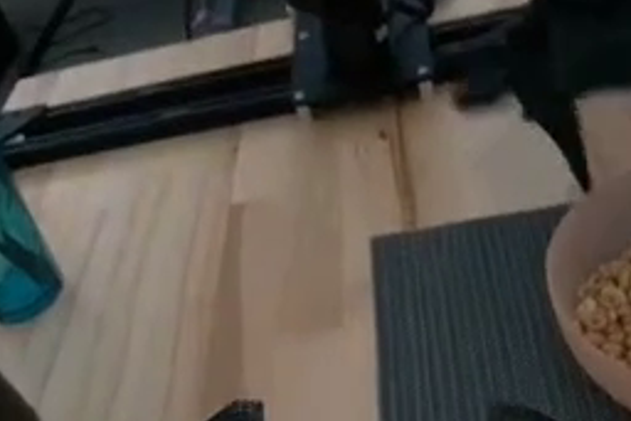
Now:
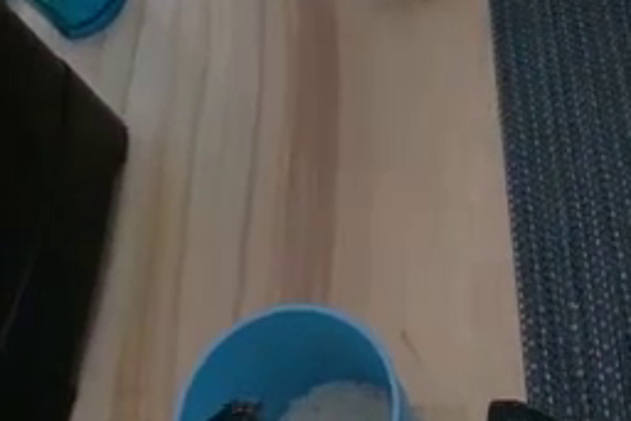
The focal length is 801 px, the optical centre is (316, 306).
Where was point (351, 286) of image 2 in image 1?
out of view
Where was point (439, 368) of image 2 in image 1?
out of view
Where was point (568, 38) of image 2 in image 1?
[440, 376]
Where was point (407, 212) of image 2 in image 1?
out of view
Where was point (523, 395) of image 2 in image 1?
out of view
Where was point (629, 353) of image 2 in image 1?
out of view
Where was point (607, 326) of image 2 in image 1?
out of view
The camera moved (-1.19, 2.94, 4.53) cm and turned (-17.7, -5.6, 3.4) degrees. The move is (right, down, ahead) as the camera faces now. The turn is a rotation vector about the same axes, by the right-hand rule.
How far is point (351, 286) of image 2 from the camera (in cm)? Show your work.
Same point in image 1: out of view, so can't triangulate
Depth by eye ≈ 39.1 cm
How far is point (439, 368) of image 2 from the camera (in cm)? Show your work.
Same point in image 1: out of view, so can't triangulate
Depth by eye ≈ 35.5 cm
